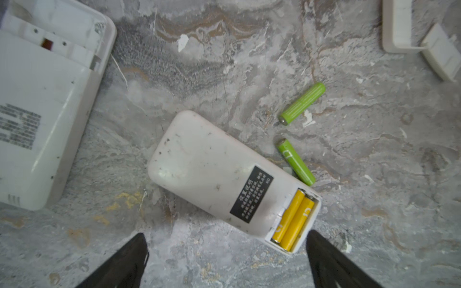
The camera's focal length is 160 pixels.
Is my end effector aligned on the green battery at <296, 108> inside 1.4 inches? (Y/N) N
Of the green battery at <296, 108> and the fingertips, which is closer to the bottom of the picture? the fingertips
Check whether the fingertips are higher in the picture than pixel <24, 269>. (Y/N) Y
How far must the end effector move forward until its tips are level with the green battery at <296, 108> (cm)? 6.7
